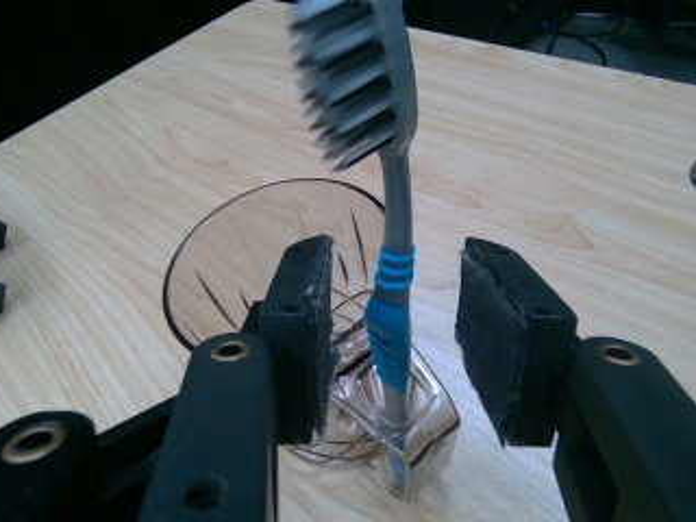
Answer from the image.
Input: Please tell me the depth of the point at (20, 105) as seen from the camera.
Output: 24.6 inches
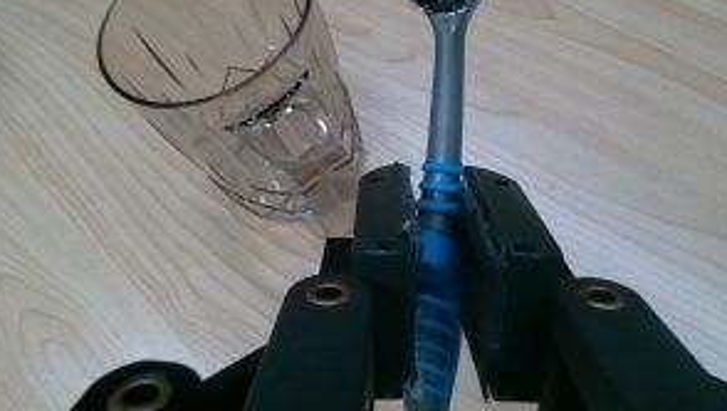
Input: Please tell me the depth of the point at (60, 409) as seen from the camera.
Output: 9.5 inches
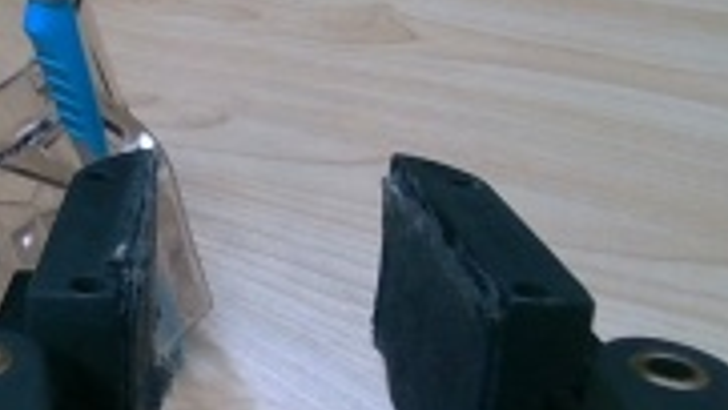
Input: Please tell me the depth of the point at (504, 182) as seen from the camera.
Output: 11.1 inches
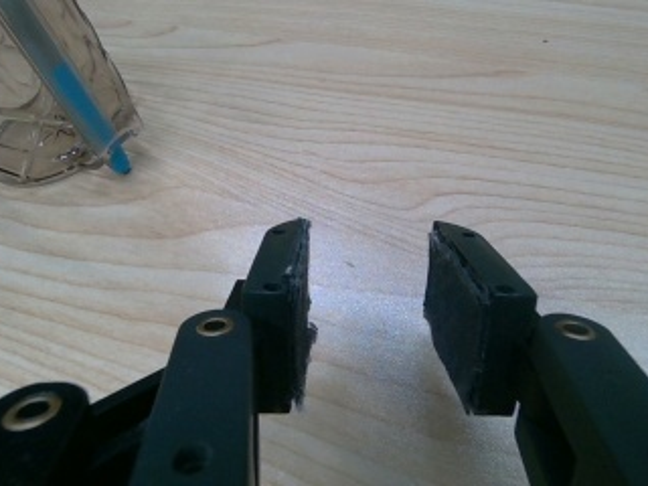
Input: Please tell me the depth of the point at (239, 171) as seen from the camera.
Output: 6.7 inches
